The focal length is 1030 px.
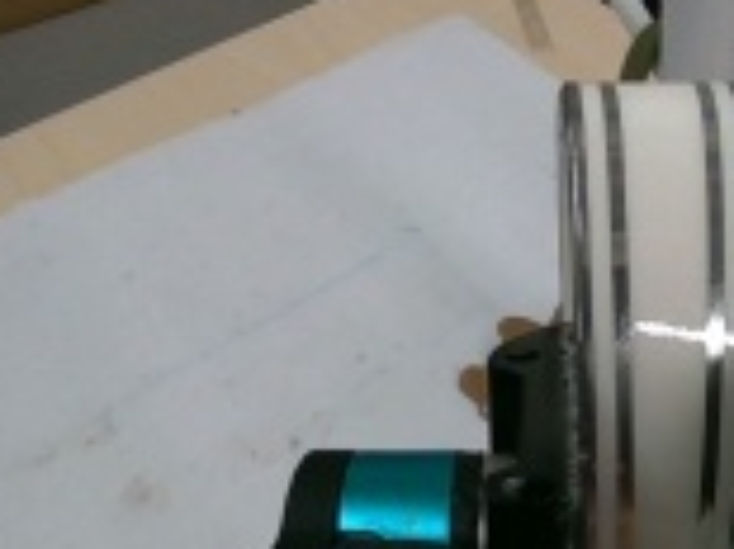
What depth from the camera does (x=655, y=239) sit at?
0.301ft

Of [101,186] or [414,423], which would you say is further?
[101,186]

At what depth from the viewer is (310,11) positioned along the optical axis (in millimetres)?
618

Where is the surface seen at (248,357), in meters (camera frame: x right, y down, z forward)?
(-0.043, 0.033, 0.410)

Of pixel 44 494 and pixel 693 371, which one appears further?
pixel 44 494

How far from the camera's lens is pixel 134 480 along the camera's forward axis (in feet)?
1.236

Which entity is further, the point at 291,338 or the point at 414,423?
the point at 291,338

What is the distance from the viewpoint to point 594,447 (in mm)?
91

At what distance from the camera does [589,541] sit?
3.59 inches

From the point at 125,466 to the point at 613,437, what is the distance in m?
0.315

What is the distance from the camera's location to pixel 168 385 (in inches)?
15.98

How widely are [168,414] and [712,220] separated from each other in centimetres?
32.6

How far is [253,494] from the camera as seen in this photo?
0.363 metres

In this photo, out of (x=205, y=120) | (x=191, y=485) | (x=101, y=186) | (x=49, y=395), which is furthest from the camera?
(x=205, y=120)

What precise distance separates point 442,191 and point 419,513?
14.98 inches

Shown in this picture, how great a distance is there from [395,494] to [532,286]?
1.077 ft

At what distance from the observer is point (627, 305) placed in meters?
0.091

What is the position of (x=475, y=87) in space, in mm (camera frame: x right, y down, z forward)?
(56, -91, 514)

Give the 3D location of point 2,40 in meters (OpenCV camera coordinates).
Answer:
(-0.574, -0.372, 1.836)

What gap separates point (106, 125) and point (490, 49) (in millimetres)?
199

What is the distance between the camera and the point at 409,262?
0.432 meters

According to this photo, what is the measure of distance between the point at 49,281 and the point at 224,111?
0.145 metres

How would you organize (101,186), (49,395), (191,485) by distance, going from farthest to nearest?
(101,186), (49,395), (191,485)
